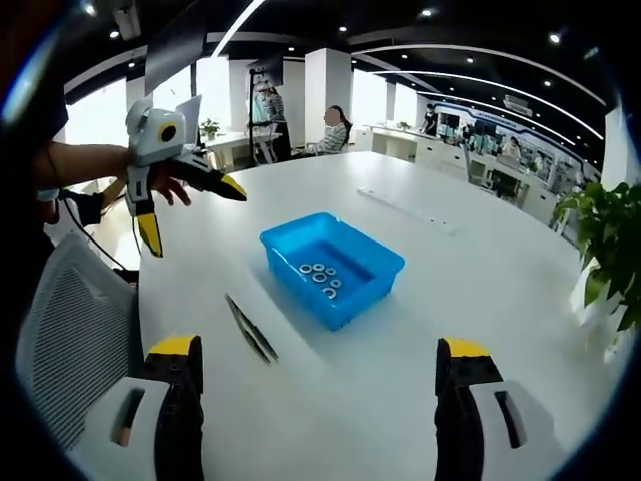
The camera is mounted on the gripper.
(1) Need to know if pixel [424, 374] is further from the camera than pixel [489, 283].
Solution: No.
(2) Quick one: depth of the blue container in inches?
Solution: 12.4 inches.
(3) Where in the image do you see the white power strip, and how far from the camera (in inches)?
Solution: [406, 209], 19.4 inches
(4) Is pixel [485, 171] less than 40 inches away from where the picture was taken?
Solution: No.
